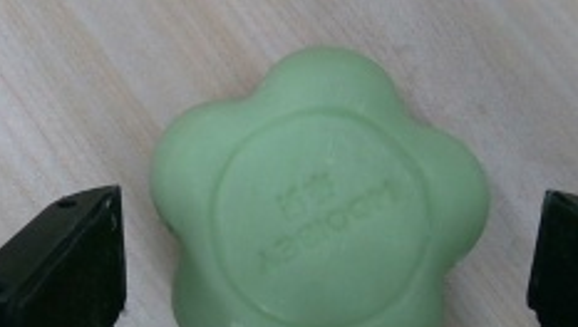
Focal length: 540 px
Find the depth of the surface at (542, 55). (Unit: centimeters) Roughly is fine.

about 14 cm

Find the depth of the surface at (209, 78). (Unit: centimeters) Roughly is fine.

about 13 cm

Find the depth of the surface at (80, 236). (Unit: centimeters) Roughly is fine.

about 8 cm

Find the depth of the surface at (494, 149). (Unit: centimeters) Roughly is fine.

about 13 cm

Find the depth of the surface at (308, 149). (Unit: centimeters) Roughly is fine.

about 10 cm

